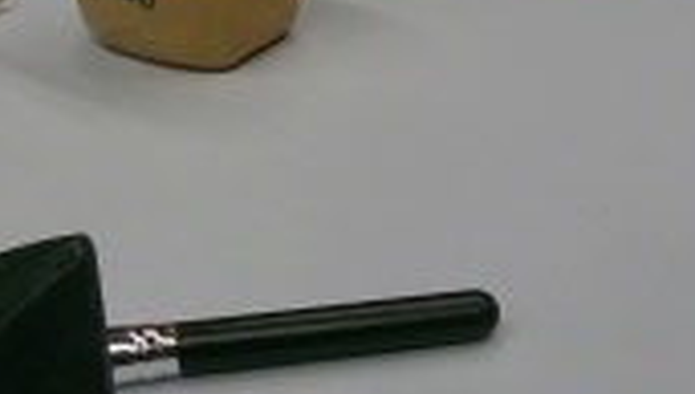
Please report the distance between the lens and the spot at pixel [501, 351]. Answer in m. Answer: 0.208 meters
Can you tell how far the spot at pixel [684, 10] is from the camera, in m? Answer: 0.390 meters
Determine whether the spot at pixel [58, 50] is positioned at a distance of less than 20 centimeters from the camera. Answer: no
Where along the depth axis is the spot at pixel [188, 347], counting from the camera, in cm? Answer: 20.1 centimeters
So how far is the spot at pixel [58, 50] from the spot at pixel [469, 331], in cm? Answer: 22.9 centimeters
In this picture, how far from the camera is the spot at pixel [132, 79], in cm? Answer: 34.2 centimeters
